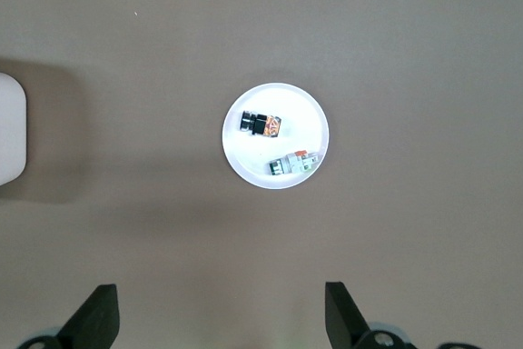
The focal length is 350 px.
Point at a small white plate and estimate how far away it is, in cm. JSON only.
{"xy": [249, 153], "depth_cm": 63.1}
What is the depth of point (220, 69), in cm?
61.4
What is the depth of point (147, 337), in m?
0.711
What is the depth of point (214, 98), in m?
0.623
